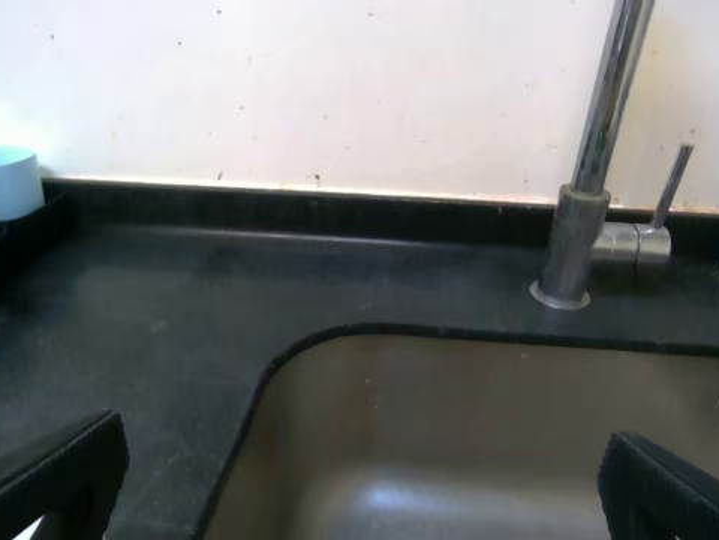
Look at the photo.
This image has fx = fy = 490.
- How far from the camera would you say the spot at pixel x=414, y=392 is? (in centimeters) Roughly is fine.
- It's 33 centimeters away.
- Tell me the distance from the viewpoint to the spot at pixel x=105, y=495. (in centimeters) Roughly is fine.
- Approximately 9 centimeters.
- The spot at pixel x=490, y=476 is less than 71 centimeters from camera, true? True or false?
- true
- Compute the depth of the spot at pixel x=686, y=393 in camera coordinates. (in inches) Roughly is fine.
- Its depth is about 13 inches.
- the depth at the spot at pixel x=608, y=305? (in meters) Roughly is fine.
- Depth: 0.40 meters.
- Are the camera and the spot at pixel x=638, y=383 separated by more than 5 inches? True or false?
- true
